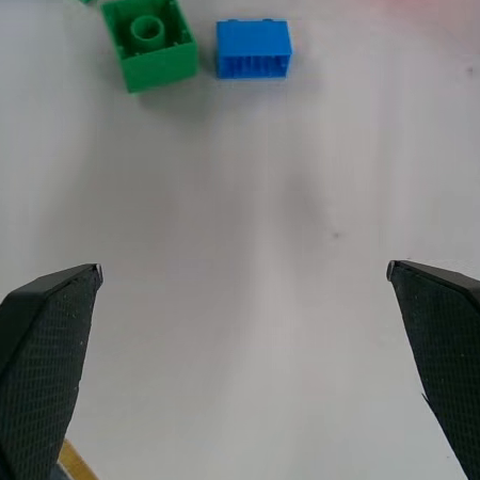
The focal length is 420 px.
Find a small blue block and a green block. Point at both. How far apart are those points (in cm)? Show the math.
Small blue block: pixel (253, 47), depth: about 18.9 cm
Green block: pixel (154, 42), depth: about 18.7 cm
Offset in the image plane: about 4.4 cm
Depth offset = 18.9 - 18.7 = 0.2 cm
Distance = sqrt(offset in the image plane^2 + depth offset^2) = sqrt(4.4^2 + 0.2^2) = 4.4 cm
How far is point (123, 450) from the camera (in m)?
0.154
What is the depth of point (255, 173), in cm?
19.2
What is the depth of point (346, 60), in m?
0.213
